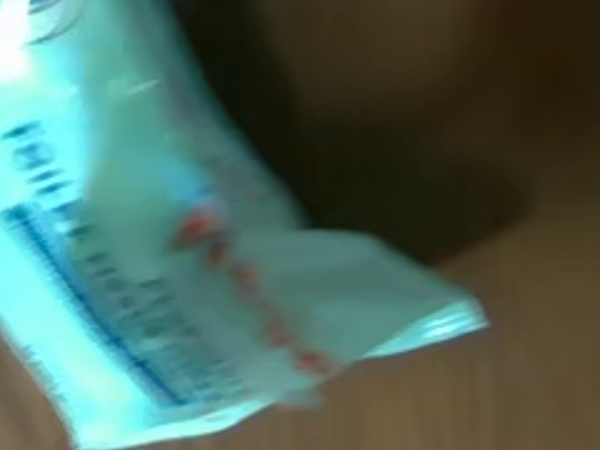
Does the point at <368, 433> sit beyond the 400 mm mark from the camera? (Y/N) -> N
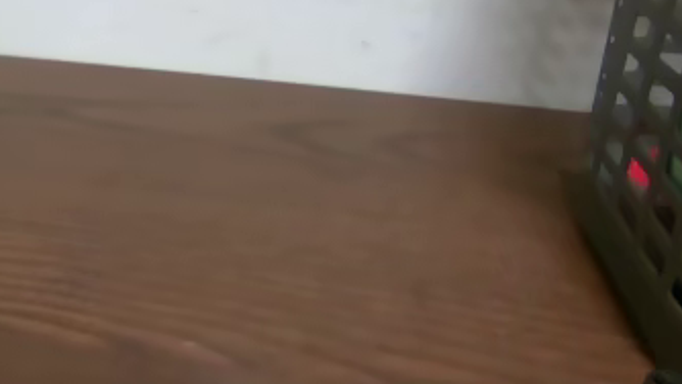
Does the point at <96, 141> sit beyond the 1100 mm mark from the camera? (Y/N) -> N
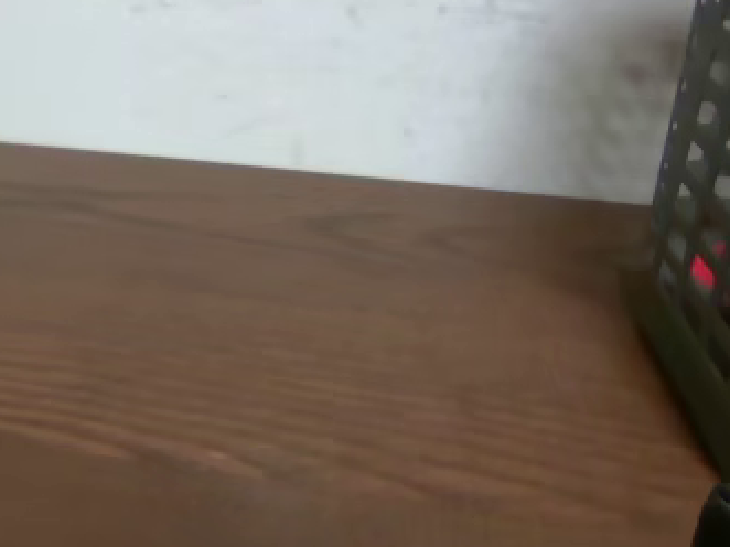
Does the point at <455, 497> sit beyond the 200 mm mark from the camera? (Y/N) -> Y
